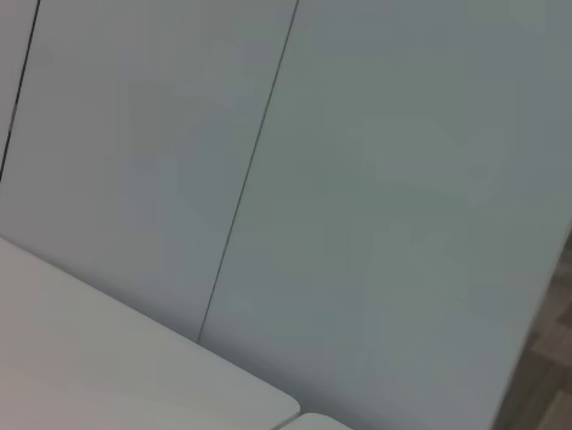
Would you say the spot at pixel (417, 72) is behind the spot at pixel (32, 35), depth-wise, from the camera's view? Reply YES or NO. NO
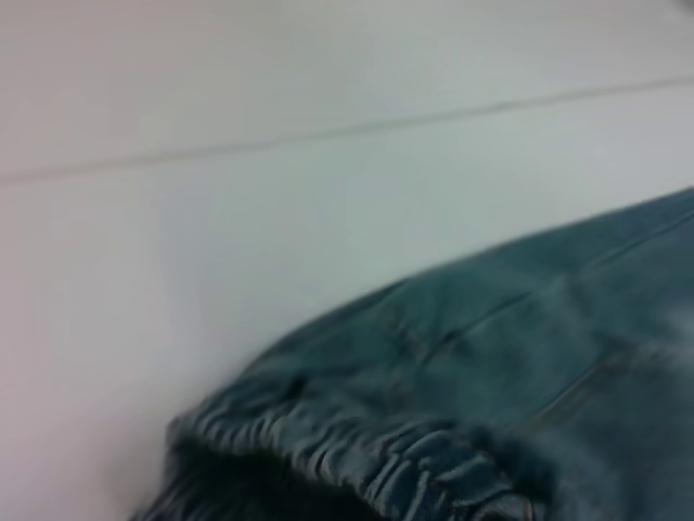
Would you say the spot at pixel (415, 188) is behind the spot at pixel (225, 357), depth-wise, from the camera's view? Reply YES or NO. YES
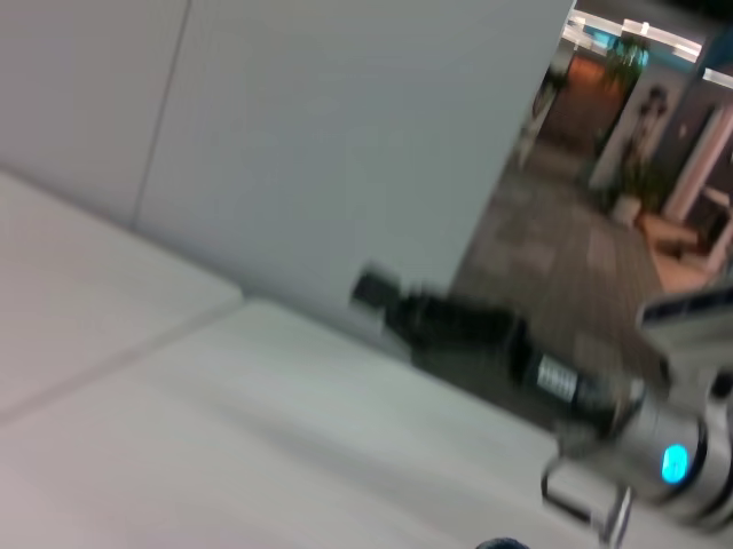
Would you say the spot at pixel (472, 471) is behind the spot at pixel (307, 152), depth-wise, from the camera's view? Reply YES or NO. NO
